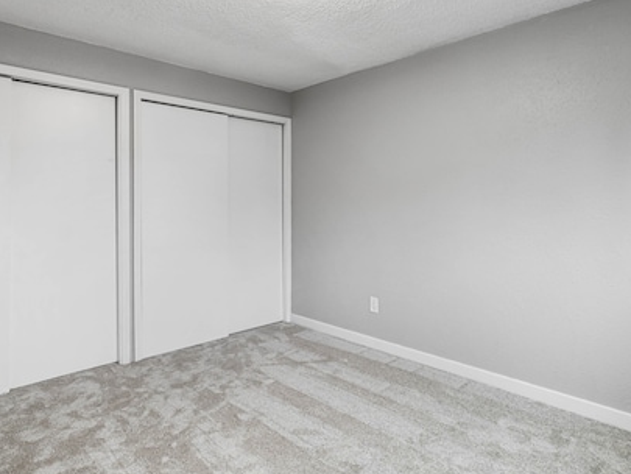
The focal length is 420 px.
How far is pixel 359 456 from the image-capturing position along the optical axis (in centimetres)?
222

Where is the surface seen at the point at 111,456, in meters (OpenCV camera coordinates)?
(-1.02, 1.09, 2.23)

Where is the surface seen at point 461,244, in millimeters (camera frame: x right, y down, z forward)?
(1093, 43, 3131)

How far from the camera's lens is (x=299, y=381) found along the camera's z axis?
3106 mm

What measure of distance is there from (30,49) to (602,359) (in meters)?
4.18

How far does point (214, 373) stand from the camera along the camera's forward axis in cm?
325

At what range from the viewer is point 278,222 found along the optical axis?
4.51 metres

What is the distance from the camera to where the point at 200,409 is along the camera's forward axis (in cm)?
271

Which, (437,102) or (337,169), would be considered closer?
(437,102)

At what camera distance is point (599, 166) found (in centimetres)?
243

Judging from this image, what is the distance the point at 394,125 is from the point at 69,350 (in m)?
3.08

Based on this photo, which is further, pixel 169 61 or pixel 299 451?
pixel 169 61

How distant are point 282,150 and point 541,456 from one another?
3412 millimetres

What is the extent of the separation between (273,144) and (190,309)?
185cm

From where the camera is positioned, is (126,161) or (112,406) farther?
(126,161)

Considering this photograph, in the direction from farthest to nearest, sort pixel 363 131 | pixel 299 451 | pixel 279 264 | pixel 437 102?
pixel 279 264, pixel 363 131, pixel 437 102, pixel 299 451

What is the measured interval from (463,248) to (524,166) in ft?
2.39

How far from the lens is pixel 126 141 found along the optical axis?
335 centimetres

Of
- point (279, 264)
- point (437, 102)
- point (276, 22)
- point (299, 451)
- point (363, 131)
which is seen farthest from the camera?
point (279, 264)

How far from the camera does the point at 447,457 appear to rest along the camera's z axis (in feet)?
7.18

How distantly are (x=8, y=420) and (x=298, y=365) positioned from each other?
1.84m

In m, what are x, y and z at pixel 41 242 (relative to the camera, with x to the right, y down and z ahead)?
(-1.96, 0.03, 3.07)

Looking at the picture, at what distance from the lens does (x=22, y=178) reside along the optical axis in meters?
2.95
